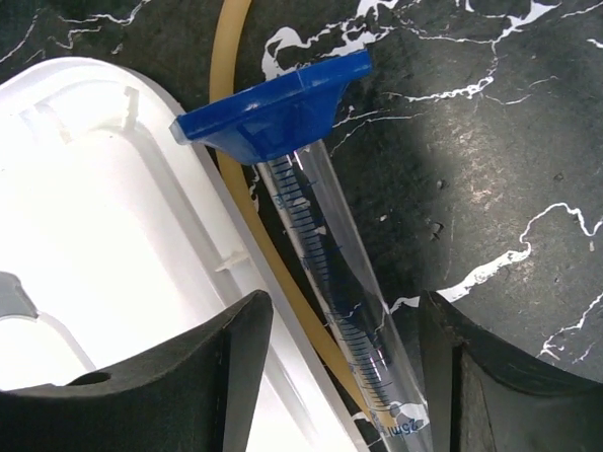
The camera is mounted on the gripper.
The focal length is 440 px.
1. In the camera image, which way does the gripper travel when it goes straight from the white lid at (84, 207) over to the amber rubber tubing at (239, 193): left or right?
right
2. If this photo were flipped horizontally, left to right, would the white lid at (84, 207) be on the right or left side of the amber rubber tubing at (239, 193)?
right
